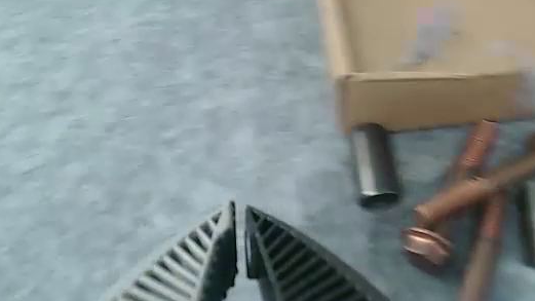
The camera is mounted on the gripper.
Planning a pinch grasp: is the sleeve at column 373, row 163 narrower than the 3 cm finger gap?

yep

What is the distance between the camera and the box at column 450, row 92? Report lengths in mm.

The depth is 192 mm.

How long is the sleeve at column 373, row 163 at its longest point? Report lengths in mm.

About 34 mm.

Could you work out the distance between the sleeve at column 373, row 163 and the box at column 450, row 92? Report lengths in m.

They're about 0.044 m apart.

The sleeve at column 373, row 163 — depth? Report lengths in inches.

That's 7.4 in.

